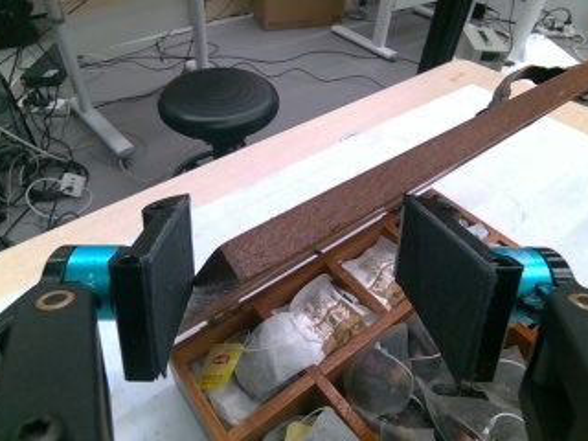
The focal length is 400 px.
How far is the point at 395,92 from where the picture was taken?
62.2 cm

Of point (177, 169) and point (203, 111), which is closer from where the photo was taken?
point (203, 111)

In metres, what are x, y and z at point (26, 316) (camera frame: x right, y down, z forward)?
(-0.043, 0.015, 0.060)

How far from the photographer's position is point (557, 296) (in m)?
0.072

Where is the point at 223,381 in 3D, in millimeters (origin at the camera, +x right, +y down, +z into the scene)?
(-42, 95, 233)

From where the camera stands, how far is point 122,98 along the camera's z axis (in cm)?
182.9

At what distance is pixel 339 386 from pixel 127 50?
2429 mm

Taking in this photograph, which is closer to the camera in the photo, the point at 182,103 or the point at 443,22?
the point at 182,103

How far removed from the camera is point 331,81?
2.028 m

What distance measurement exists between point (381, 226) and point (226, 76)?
892 millimetres

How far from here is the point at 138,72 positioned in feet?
6.626

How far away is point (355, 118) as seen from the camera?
0.563 m

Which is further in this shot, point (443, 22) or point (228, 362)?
point (443, 22)

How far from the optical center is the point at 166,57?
2.149 m

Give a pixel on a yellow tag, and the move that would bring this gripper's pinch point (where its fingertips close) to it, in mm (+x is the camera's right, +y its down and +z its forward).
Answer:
(225, 362), offset (-43, 80, 127)

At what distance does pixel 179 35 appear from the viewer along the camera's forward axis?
237.0 centimetres

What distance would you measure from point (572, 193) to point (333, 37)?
2.244 metres

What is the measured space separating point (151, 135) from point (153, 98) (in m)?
0.306
